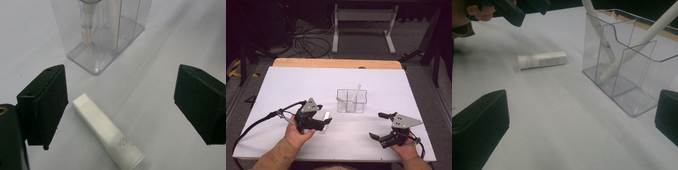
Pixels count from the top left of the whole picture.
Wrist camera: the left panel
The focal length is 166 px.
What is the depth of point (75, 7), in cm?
14.5
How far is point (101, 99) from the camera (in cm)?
20.3
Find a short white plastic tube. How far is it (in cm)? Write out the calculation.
Pixel: (107, 139)
Edge pixels: (77, 97), (136, 166)
Apparent span = √((136 - 77)² + (166 - 97)²) = 91 px
Actual span ≈ 8.8 cm
Depth = focal length · actual span / apparent span = 166 · 8.8 / 91 = 16.1 cm
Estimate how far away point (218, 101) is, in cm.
7.3
